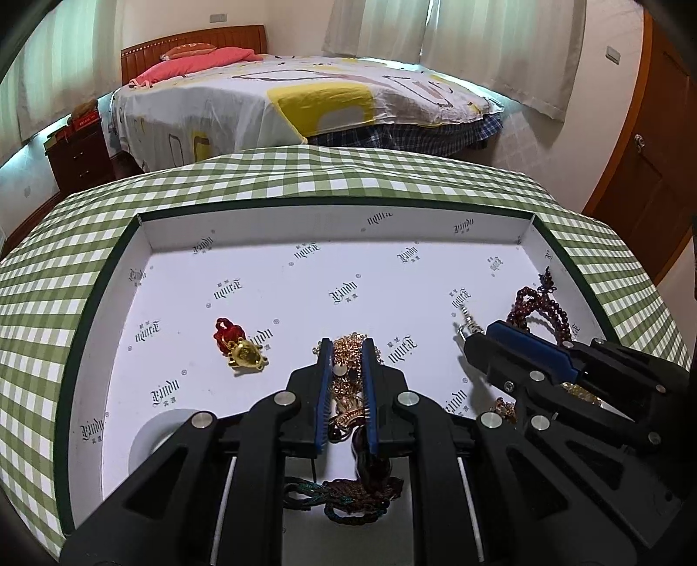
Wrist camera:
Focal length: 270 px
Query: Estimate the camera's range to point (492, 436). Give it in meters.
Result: 0.057 meters.
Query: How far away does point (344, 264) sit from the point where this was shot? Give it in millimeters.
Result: 176 millimeters.
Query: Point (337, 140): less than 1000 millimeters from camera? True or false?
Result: True.
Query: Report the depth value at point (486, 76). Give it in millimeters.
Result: 967 millimeters.
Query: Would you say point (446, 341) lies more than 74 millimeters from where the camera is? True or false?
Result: True.
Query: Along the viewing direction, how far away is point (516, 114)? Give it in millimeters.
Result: 1068 millimeters.
